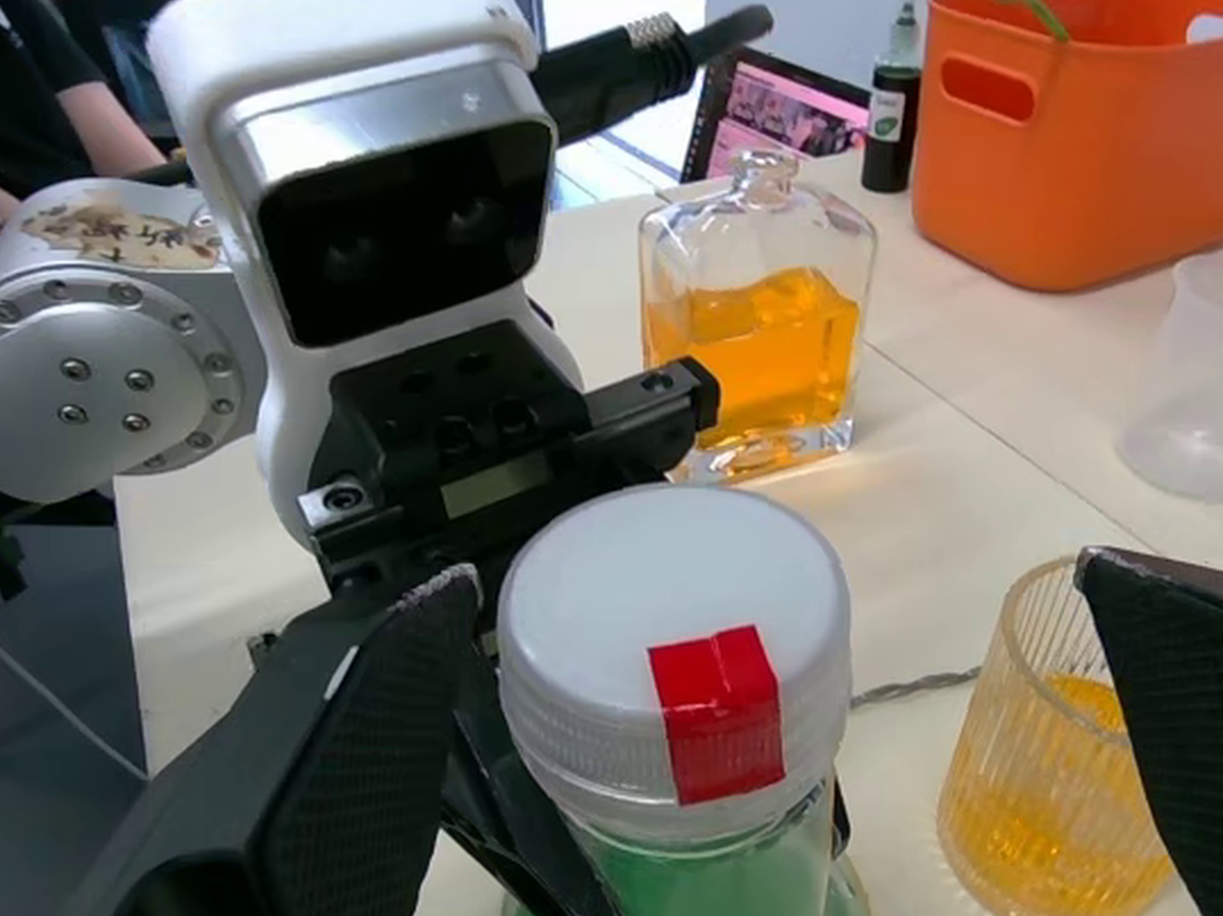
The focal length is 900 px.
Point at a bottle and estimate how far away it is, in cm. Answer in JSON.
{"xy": [753, 271], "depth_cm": 37.0}
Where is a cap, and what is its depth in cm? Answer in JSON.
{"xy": [674, 617], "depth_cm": 8.4}
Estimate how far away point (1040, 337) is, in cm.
53.7
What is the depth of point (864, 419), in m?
0.47
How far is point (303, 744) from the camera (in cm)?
6.2
